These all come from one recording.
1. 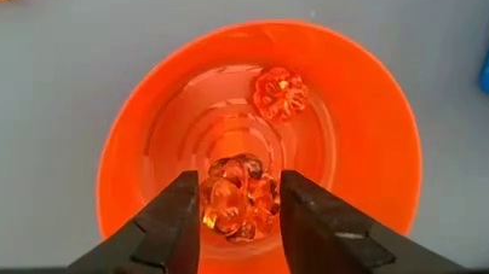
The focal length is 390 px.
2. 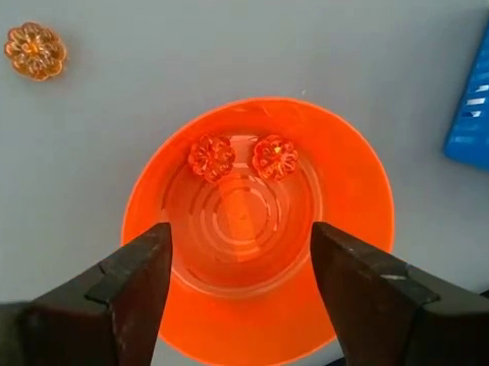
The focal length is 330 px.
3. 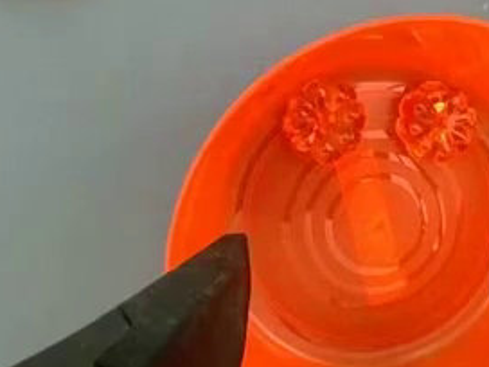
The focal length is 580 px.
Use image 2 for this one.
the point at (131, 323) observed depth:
6.3 cm
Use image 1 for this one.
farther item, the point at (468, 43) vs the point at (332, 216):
The point at (468, 43)
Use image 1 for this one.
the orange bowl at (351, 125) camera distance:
17.1 cm
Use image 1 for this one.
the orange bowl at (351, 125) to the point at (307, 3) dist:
5.6 cm
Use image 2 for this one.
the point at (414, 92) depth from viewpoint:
19.3 cm
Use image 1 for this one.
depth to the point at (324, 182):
18.8 cm
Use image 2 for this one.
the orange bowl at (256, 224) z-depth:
18.1 cm
